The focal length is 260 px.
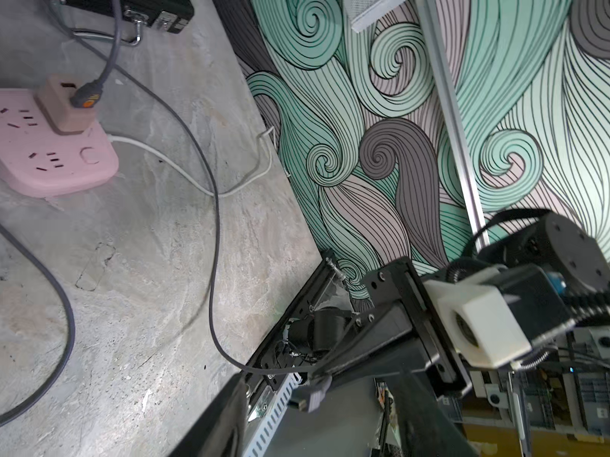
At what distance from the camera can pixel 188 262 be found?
1.347 feet

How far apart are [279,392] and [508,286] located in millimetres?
471

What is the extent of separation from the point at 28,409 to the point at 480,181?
2.522ft

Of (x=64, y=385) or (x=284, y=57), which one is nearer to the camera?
(x=64, y=385)

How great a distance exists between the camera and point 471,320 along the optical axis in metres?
0.12

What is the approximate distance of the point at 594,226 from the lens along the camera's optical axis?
500mm

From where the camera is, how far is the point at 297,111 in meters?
0.68

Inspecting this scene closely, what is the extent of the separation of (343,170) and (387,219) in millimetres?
172

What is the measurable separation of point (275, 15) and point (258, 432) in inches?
31.97

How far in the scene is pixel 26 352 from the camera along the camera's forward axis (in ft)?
0.85

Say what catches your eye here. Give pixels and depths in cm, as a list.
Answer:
- pink power strip [40,158]: 27.9 cm
- brown adapter [63,104]: 26.9 cm
- plug [311,395]: 15.8 cm

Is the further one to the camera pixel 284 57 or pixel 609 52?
pixel 284 57

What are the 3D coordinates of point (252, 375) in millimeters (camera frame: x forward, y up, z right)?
(445, -239, -89)

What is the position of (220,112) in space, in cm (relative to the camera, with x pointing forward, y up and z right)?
(54.3, 22.2, -17.2)

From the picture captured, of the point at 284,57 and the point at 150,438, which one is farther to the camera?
the point at 284,57

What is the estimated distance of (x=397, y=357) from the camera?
0.17 m

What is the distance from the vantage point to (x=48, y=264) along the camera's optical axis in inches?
11.30

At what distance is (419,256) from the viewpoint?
26.98 inches
